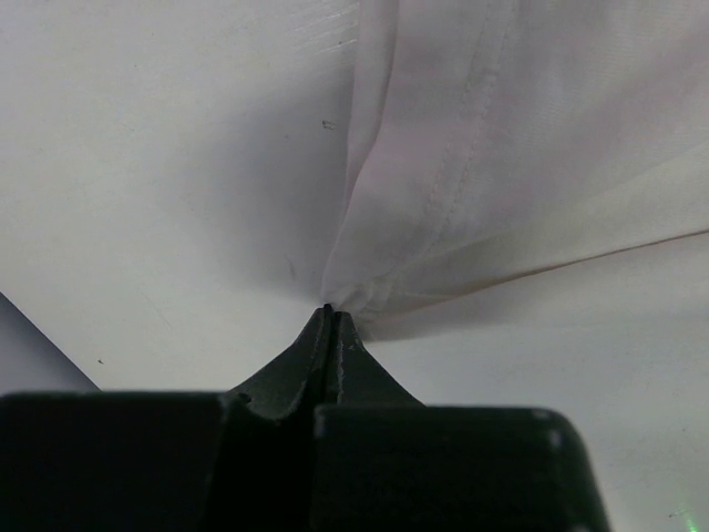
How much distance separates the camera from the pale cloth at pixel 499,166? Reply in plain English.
From the lens, the pale cloth at pixel 499,166 is about 4.6 in away.
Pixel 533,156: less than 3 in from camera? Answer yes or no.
no
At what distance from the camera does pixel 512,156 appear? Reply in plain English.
The z-distance from the camera to pixel 512,156 is 4.5 in.
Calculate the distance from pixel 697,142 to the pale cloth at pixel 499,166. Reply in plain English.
The distance of pixel 697,142 from the pale cloth at pixel 499,166 is about 1.9 in.
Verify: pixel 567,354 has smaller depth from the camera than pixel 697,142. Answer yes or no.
no
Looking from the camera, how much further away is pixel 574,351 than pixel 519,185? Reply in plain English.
Relative to pixel 519,185, pixel 574,351 is further back by 1.6 in.
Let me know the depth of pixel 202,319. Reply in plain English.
In this image, the depth of pixel 202,319 is roughly 6.6 in.
